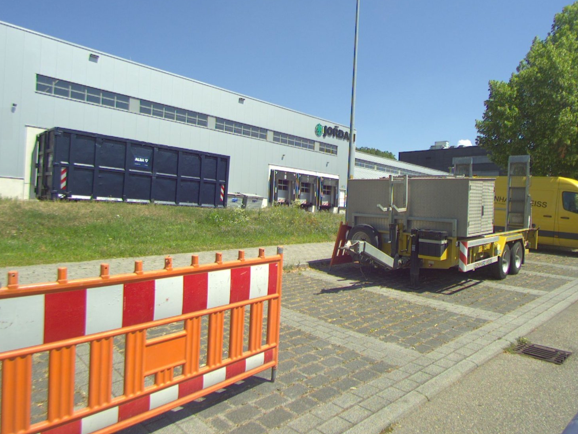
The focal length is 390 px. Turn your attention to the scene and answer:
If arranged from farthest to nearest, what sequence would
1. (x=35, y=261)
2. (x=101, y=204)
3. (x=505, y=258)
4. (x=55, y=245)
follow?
(x=101, y=204), (x=55, y=245), (x=505, y=258), (x=35, y=261)

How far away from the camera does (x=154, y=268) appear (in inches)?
286

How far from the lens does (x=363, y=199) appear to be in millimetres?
8262

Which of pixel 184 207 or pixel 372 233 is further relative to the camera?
pixel 184 207

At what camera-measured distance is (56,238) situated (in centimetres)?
942

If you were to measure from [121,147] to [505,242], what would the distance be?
41.3 ft

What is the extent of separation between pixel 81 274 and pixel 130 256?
1.81 m

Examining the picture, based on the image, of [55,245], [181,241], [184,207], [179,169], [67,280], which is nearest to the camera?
[67,280]

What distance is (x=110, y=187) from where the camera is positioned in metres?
14.1

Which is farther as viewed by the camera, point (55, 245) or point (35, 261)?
point (55, 245)

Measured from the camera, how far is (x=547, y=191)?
1368 centimetres

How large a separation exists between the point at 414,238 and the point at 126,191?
11.1m

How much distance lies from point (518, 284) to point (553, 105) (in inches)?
396

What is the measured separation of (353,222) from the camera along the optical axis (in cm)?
840

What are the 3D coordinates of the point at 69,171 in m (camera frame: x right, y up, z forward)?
(-7.44, 1.48, 13.18)

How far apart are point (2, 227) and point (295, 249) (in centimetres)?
718

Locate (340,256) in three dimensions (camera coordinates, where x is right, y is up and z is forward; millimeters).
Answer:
(1134, -849, 8740)

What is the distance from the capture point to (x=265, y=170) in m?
41.8

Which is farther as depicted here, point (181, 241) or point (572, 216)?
point (572, 216)

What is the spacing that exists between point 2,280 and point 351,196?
6.34m

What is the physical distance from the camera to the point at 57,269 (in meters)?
6.90

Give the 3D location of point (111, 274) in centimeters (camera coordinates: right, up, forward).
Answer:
(-300, -93, 661)

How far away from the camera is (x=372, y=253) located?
22.4 feet
